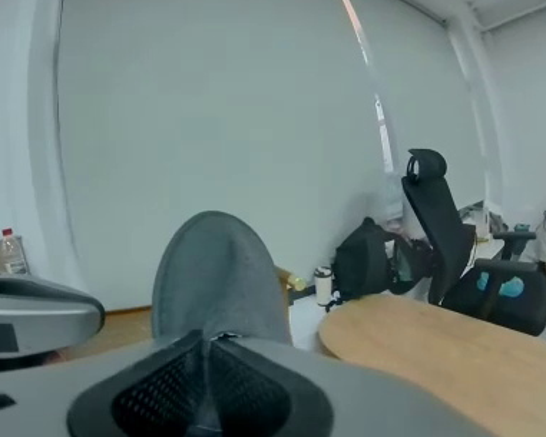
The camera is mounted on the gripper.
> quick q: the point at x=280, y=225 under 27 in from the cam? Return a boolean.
False
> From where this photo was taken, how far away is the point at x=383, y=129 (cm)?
136.9 cm.
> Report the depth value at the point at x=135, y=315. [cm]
58.3 cm.
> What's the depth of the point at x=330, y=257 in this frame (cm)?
122.5 cm.
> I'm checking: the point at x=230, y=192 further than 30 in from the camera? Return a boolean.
True
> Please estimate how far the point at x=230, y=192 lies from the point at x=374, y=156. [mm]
960 mm.
